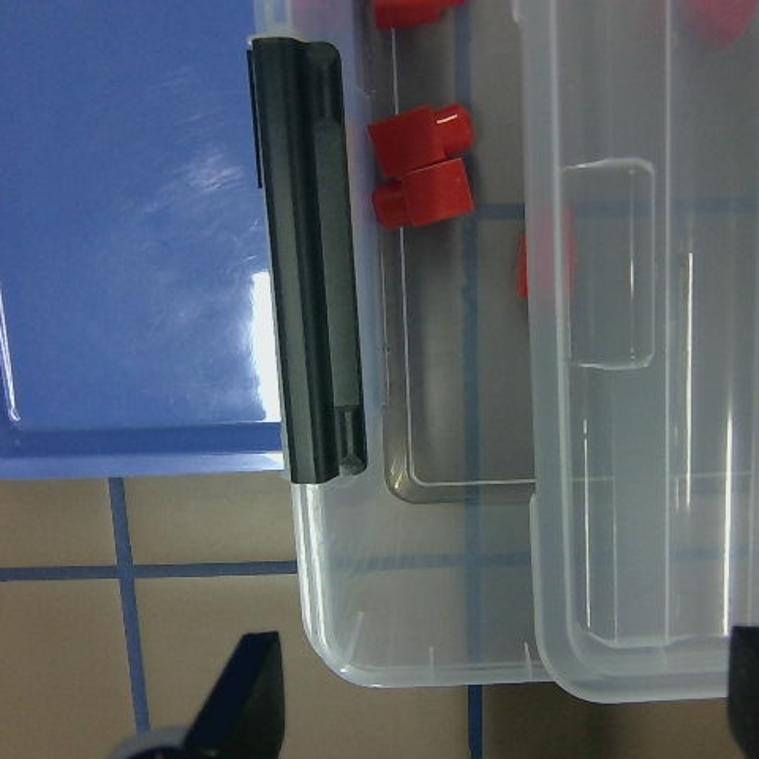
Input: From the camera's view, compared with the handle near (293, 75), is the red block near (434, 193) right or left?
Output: Right
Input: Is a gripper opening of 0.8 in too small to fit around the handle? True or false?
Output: True
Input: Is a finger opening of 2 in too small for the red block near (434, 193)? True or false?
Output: False
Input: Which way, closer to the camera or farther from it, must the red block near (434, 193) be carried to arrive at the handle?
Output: Closer
